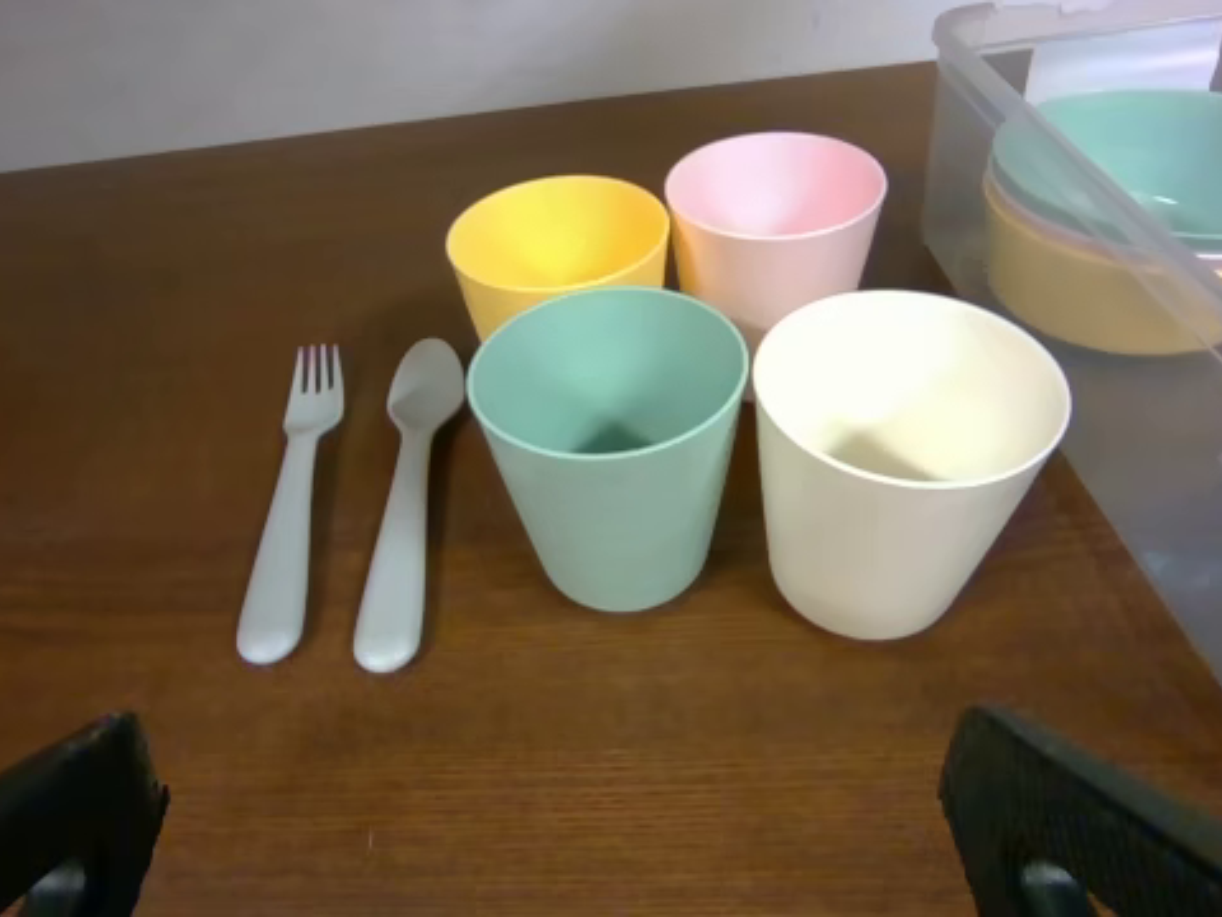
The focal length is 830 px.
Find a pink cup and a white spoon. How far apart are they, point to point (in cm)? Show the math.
Pink cup: at (775, 194), depth ~ 32.1 cm
White spoon: at (423, 396), depth ~ 35.3 cm
Offset across the image ~ 16.1 cm
Depth offset = 35.3 - 32.1 = 3.2 cm
Distance = sqrt(offset across the image**2 + depth offset**2) = sqrt(16.1**2 + 3.2**2) = 16.4 cm
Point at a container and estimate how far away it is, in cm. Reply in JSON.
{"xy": [1215, 449], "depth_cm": 21.1}
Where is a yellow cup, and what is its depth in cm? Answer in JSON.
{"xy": [566, 233], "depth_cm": 32.0}
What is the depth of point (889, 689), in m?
0.243
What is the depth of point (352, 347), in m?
0.398
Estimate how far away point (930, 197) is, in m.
0.381
